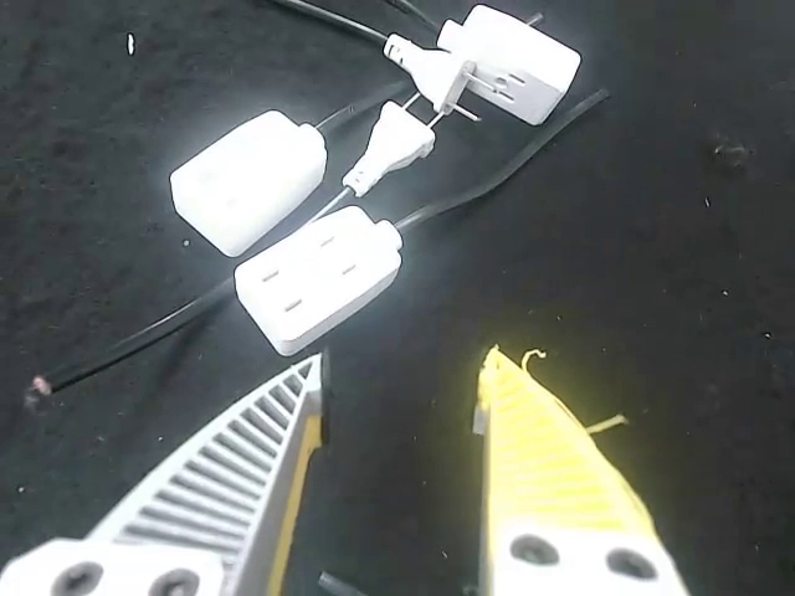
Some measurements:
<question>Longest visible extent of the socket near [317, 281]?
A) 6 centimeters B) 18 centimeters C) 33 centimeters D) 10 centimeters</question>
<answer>A) 6 centimeters</answer>
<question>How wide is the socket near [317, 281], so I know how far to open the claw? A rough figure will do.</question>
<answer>3 centimeters.</answer>
